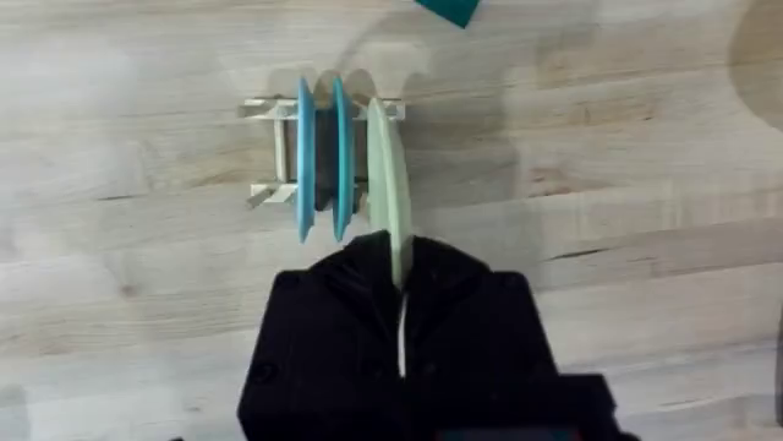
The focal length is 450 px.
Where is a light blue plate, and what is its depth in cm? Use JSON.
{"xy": [306, 128], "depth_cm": 26.8}
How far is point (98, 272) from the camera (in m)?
0.393
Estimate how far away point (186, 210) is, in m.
0.384
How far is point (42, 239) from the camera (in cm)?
38.5
